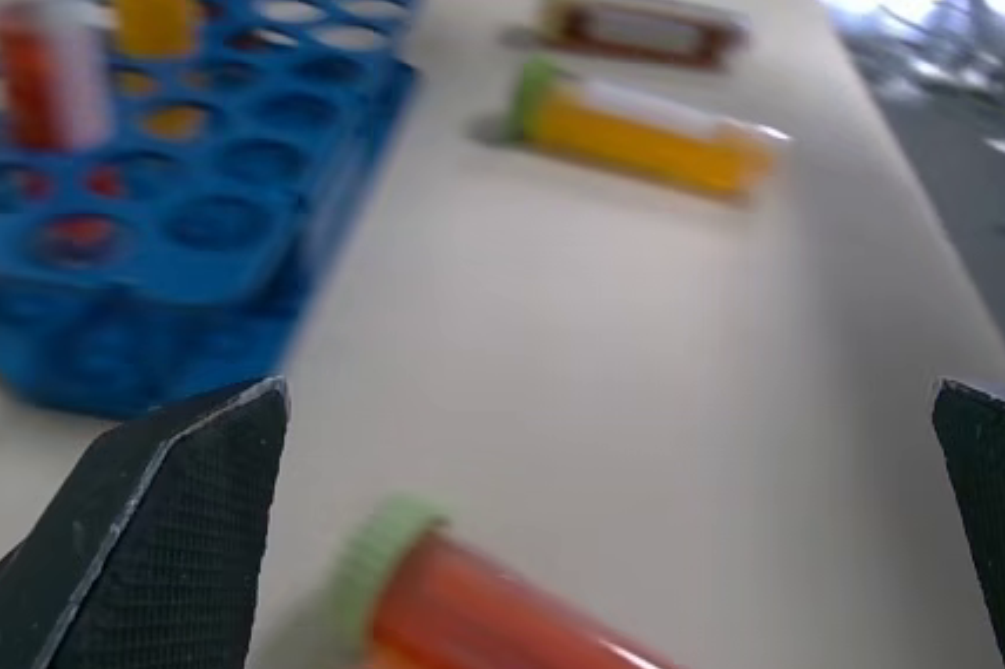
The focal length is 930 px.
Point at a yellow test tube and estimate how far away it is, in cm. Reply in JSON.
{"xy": [595, 120], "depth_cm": 38.9}
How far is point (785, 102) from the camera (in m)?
0.48
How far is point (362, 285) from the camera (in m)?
0.31
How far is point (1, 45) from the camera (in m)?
0.25
